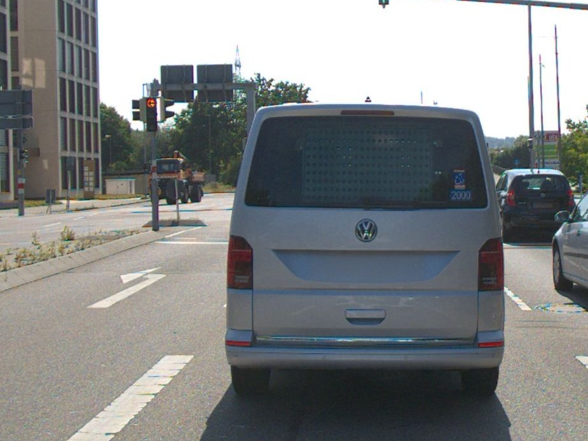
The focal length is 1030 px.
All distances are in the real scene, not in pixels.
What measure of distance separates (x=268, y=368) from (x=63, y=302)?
6.74 metres

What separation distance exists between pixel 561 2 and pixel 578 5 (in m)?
0.44

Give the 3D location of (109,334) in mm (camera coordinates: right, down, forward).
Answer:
(-1728, 1021, 9986)

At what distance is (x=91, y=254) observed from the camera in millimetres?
17896

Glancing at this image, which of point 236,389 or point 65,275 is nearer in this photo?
point 236,389

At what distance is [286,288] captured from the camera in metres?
6.24

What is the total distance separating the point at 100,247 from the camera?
1866 centimetres

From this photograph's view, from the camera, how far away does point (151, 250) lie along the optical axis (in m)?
20.2

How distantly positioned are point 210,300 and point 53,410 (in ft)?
18.8

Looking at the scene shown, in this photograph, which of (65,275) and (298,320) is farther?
(65,275)

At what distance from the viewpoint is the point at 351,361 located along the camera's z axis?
6.13m

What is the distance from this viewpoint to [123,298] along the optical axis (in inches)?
505

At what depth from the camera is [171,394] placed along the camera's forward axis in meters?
7.23

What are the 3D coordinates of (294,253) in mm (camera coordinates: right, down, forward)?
(4, 193, 6318)

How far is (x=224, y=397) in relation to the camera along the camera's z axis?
6.28 metres

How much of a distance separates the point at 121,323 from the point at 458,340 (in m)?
5.35

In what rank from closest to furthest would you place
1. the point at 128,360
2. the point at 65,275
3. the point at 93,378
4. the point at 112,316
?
the point at 93,378, the point at 128,360, the point at 112,316, the point at 65,275

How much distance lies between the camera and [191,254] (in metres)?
19.0

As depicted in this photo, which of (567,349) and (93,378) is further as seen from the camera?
(567,349)

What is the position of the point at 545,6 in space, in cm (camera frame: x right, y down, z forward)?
(635, -519, 2538)

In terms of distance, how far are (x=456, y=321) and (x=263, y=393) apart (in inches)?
49.8

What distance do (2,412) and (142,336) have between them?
3.19 metres

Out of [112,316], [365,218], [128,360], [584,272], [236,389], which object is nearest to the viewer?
[365,218]
